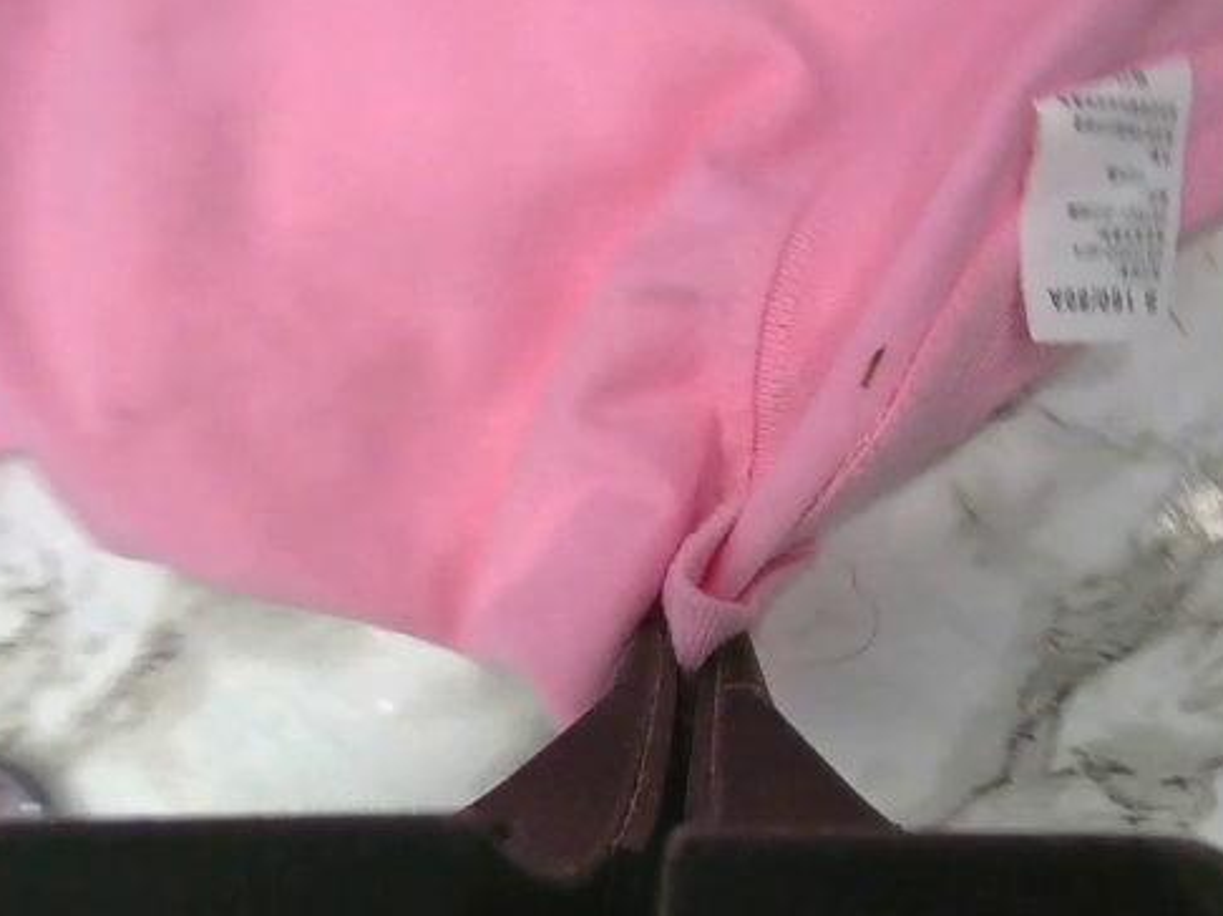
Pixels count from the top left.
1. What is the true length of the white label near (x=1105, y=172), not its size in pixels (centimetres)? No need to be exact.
4 centimetres
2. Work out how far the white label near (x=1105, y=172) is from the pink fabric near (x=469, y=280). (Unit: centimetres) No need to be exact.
11 centimetres
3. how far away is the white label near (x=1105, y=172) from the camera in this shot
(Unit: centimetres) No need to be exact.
15 centimetres
